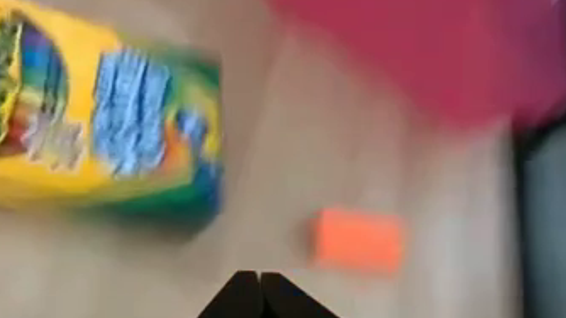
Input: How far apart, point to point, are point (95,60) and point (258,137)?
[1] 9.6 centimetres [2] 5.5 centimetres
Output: [1] 9.6 centimetres
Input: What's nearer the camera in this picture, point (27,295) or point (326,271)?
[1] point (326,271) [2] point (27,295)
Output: [2] point (27,295)
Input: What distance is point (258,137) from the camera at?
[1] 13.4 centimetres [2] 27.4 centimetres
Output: [2] 27.4 centimetres
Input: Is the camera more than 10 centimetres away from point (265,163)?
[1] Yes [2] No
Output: [1] Yes
